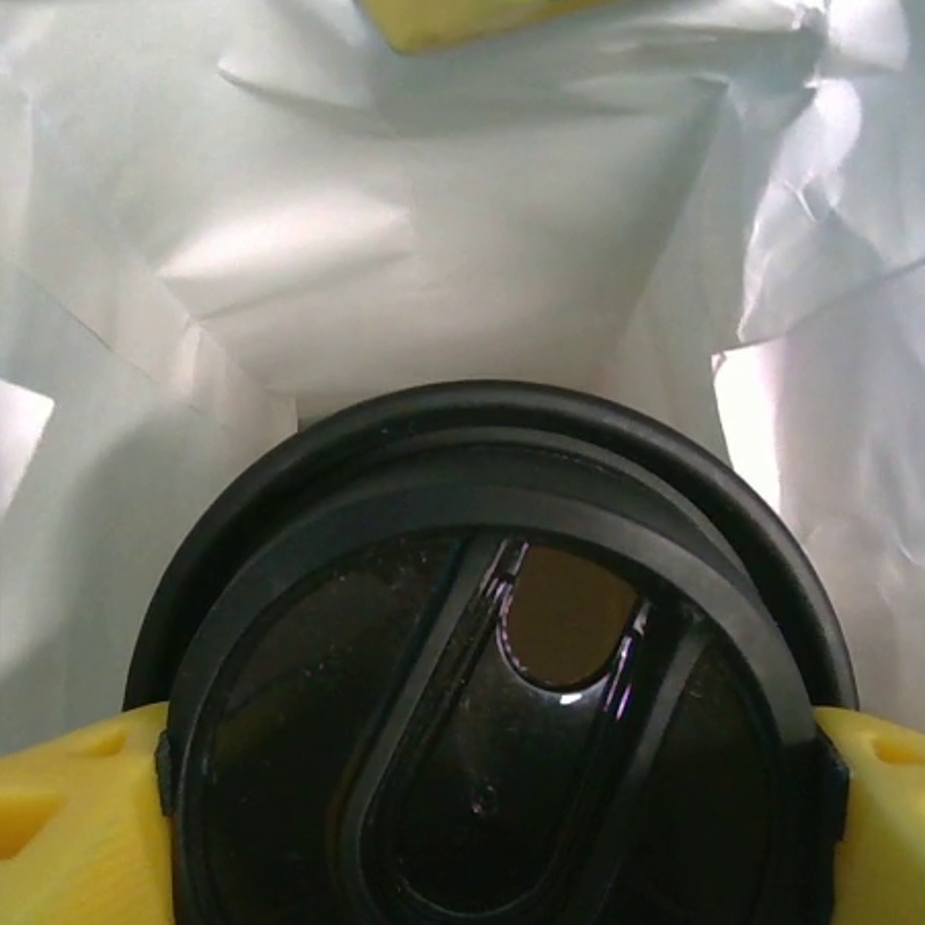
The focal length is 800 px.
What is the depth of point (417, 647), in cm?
8.2
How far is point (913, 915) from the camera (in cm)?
6.6
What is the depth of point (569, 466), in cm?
8.8
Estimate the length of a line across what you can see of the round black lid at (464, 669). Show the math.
True span ≈ 8.4 cm
Edges: (132, 668), (850, 672)
Apparent span = √((850 - 132)² + (672 - 668)²) = 718 px
